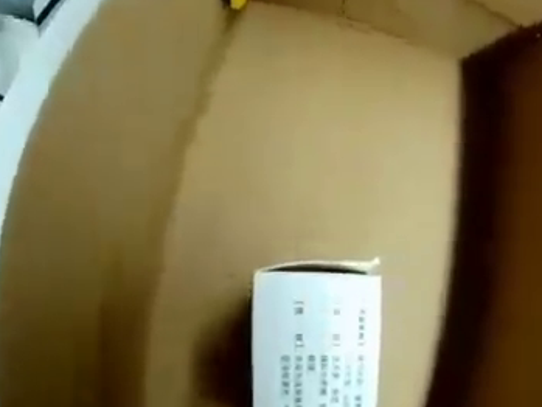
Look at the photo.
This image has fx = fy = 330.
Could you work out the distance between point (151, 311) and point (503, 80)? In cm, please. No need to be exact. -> 21 centimeters.
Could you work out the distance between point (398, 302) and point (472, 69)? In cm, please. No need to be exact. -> 14 centimeters.
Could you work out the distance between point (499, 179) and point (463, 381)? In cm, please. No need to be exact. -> 10 centimeters.
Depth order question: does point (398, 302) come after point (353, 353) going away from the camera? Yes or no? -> Yes.
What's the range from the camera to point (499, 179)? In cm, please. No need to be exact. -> 14 centimeters.
